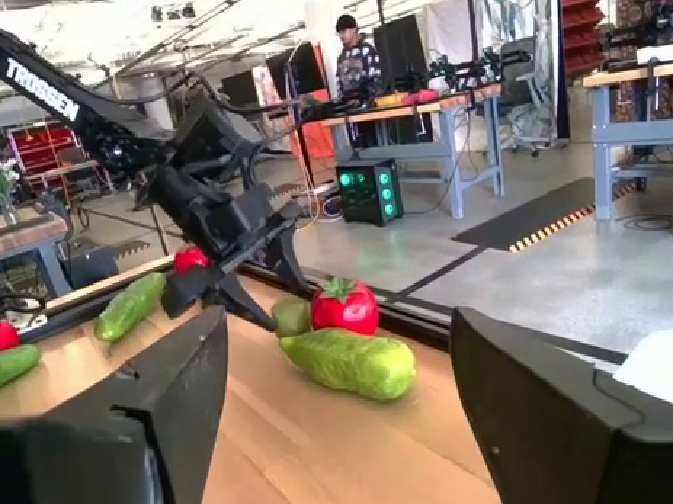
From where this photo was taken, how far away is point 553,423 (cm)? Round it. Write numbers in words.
seven centimetres
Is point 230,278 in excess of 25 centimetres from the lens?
yes
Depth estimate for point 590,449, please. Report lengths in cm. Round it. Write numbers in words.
seven centimetres
